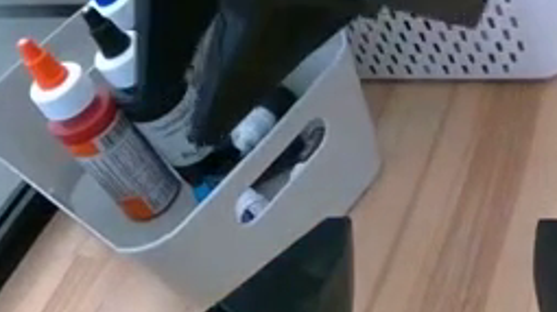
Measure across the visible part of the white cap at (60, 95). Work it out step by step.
True span ≈ 2.7 cm
Opposite edges: (40, 110), (86, 77)
Apparent span = √((86 − 40)² + (110 − 77)²) = 57 px
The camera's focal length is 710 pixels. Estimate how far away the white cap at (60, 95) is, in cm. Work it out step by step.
Distance from the camera = focal length × true span / apparent span = 710 × 2.7 / 57 = 33.6 cm
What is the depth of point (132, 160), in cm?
36.3
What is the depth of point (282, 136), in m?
0.293
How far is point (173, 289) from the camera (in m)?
0.295
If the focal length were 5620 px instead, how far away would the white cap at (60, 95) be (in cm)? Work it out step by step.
Distance from the camera = focal length × true span / apparent span = 5620 × 2.7 / 57 = 266.2 cm
